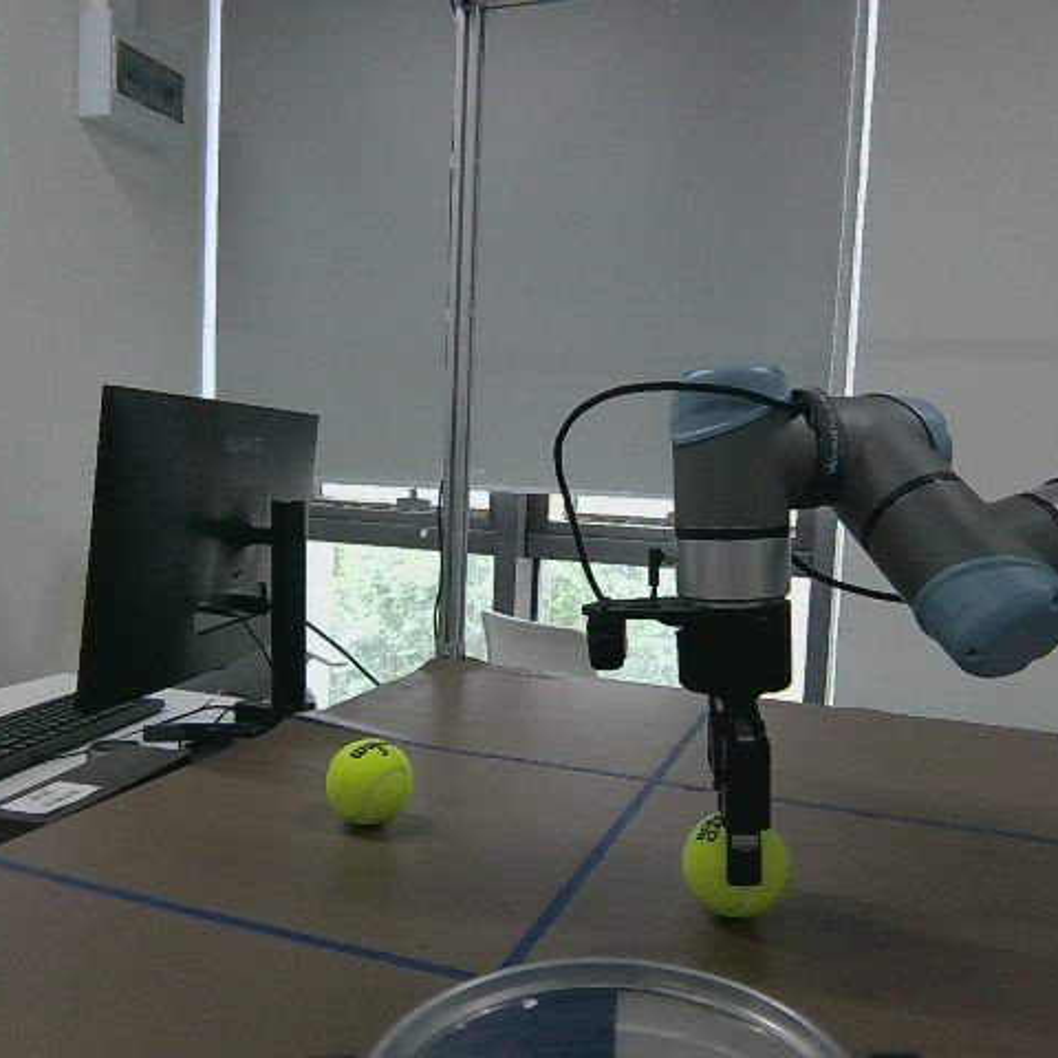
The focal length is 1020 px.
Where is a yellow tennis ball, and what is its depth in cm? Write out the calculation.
Pixel: (369, 772)
Endpoints: (369, 739), (369, 825)
Apparent size = 825 - 739 = 86 px
Physical size ≈ 6.6 cm
Distance from the camera = focal length × physical size / apparent size = 1020 × 6.6 / 86 = 78.3 cm
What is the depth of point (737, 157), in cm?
236.5
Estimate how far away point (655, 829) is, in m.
0.831
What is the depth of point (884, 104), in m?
2.232
